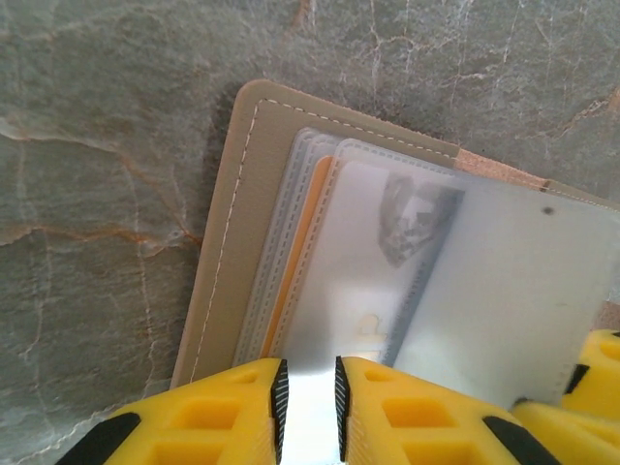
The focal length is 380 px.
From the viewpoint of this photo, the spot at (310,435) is 4 in away.
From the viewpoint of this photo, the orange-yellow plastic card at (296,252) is 3 in away.
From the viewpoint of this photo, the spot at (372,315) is 4 in away.
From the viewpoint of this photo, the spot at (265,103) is 3 in away.
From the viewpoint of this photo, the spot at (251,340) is 4 in away.
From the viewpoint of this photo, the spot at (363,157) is 4 in away.
